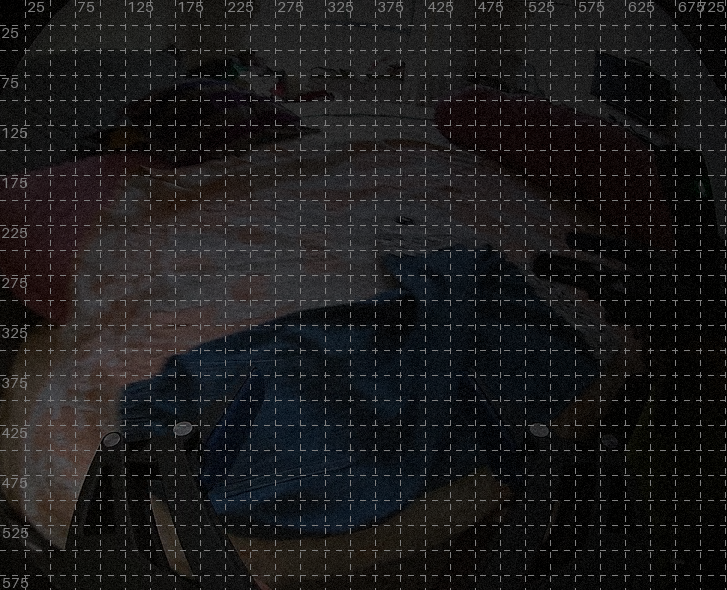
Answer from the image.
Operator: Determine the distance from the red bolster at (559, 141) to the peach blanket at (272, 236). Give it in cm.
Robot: 79.7
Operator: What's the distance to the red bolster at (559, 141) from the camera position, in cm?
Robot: 54.9
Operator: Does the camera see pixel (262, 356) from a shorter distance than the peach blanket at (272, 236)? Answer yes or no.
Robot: Yes
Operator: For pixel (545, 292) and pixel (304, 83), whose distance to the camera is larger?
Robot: pixel (304, 83)
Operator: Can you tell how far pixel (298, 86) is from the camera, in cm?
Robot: 197.4
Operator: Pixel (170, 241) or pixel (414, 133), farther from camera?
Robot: pixel (414, 133)
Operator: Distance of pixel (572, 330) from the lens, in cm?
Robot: 26.4
